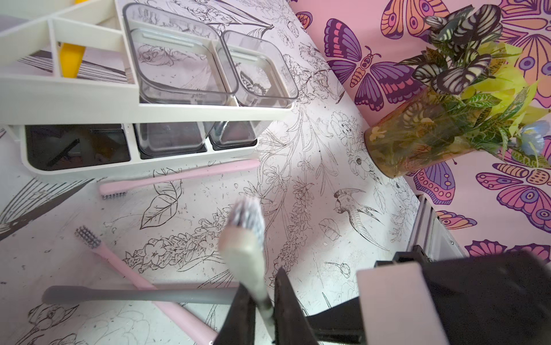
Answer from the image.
closer: the surface at (90, 151) or the surface at (272, 136): The surface at (90, 151)
the surface at (233, 67) depth (from camera): 7 inches
camera-to-surface at (173, 158) distance: 8 inches
the surface at (162, 292) ↔ the surface at (272, 136) distance: 10 inches
the surface at (173, 158) distance from the surface at (194, 307): 5 inches
true distance the surface at (67, 219) to the surface at (233, 67): 7 inches
range to the surface at (162, 292): 7 inches
